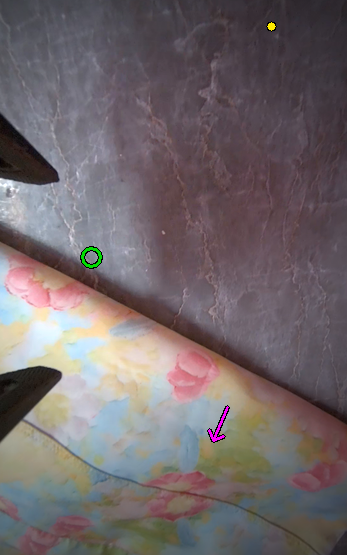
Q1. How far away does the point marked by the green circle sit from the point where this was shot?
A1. 139 mm

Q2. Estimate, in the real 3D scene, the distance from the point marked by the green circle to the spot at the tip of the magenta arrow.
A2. 144 mm

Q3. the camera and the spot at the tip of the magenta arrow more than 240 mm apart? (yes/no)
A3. no

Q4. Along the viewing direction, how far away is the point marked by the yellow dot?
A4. 109 mm

